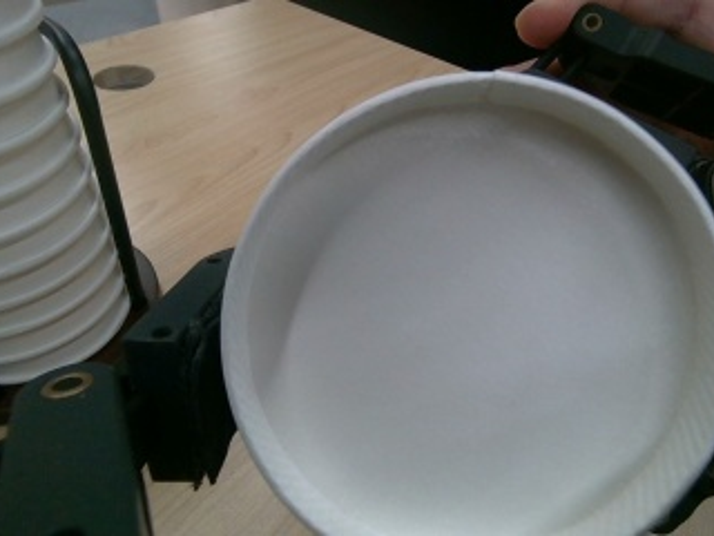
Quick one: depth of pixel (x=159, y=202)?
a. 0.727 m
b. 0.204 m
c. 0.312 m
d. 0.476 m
c
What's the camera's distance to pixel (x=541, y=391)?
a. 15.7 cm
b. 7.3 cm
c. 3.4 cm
b
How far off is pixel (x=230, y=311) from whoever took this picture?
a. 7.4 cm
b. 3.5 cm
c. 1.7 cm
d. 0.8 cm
a
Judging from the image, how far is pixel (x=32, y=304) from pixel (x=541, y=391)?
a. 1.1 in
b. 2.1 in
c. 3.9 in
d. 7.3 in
d
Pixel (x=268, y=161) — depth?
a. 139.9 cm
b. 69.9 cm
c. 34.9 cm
c
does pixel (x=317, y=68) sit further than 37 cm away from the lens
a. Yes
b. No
a
